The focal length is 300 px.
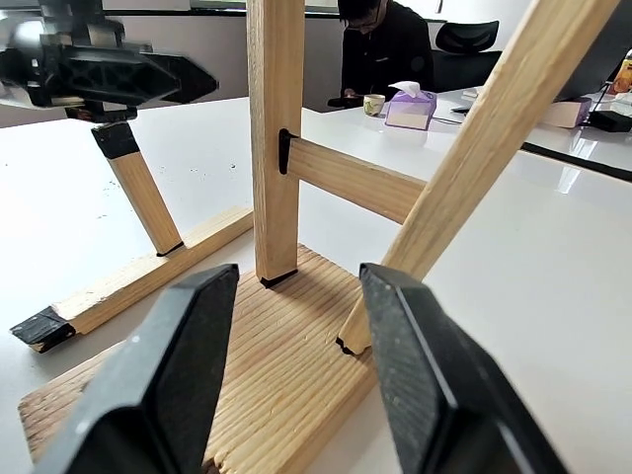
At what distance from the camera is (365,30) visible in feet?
3.79

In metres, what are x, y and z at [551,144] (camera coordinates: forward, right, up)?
(0.625, 0.502, 0.228)

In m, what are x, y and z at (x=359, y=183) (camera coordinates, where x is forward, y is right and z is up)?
(0.176, 0.029, 0.042)

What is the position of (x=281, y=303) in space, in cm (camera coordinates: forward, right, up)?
(22.7, -2.2, -3.8)

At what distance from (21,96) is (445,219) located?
0.27 meters

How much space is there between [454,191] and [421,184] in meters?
0.02

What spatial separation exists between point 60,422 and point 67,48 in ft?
0.69

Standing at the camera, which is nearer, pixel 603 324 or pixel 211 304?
pixel 211 304

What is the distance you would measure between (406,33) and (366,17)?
0.17 m

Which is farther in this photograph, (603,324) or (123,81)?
(603,324)

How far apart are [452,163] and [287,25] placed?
0.14 metres

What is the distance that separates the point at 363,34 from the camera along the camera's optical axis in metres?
1.18

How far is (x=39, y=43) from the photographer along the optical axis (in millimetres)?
170

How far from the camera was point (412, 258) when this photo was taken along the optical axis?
0.509 feet

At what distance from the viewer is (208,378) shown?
0.252ft

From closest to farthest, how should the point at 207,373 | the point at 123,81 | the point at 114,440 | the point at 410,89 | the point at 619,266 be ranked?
the point at 114,440
the point at 207,373
the point at 123,81
the point at 619,266
the point at 410,89

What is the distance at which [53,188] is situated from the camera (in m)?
0.41

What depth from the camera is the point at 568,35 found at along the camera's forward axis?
97 millimetres

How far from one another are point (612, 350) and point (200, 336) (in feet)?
1.03

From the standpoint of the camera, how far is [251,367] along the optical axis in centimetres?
18.4

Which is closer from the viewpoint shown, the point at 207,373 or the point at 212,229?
the point at 207,373

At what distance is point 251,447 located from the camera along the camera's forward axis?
0.493ft

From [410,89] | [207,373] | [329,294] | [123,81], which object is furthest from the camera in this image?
[410,89]
